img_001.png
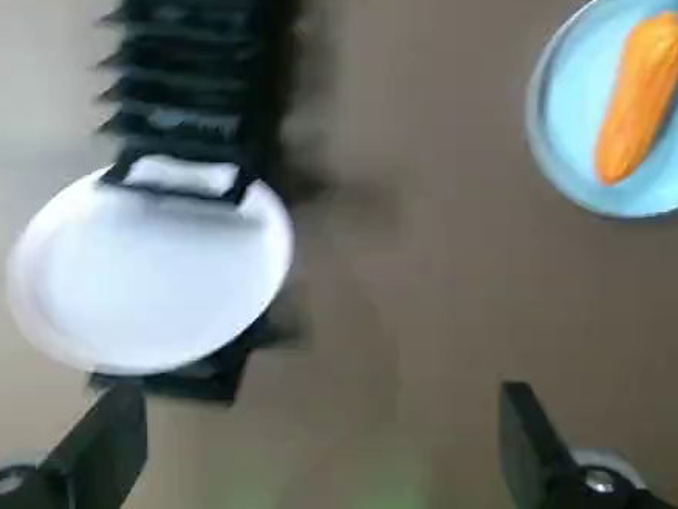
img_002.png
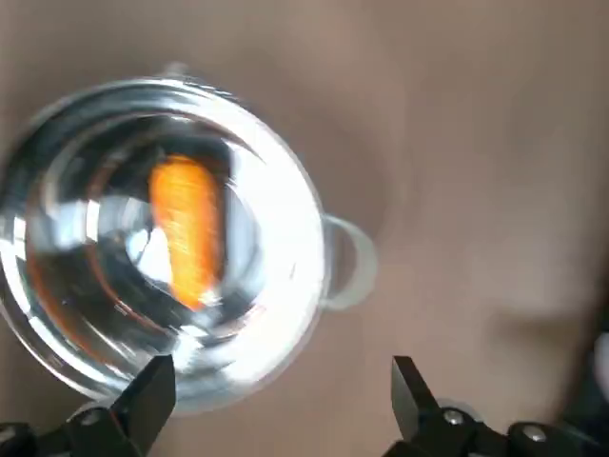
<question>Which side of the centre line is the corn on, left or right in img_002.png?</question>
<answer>left</answer>
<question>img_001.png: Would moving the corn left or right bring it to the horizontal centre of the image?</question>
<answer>left</answer>
